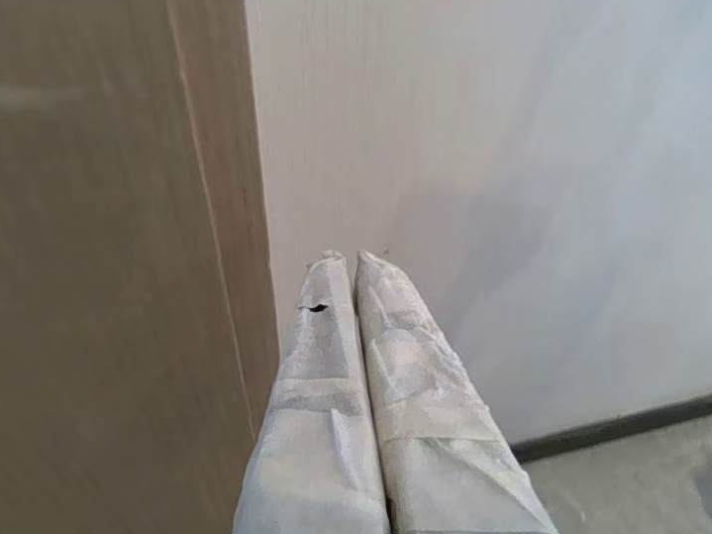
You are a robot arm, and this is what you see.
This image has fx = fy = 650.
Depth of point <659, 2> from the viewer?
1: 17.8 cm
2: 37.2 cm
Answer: 2
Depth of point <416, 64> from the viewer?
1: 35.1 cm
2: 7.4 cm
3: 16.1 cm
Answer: 1
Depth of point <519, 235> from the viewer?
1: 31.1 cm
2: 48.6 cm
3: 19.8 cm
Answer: 2
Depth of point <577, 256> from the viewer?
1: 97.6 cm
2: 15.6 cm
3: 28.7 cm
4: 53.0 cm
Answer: 4
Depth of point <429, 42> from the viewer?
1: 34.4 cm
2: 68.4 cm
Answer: 1
